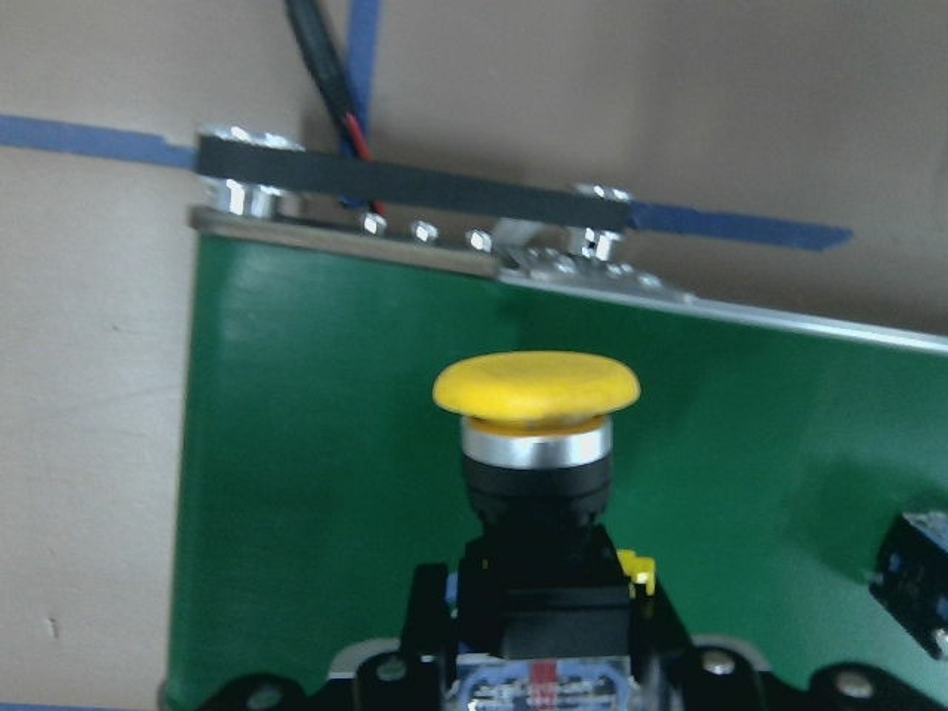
> Give the true size of the yellow button seen at column 535, row 388 along its longest axis.
0.043 m
> How far from the camera would you say the yellow button seen at column 535, row 388 is?
0.138 m
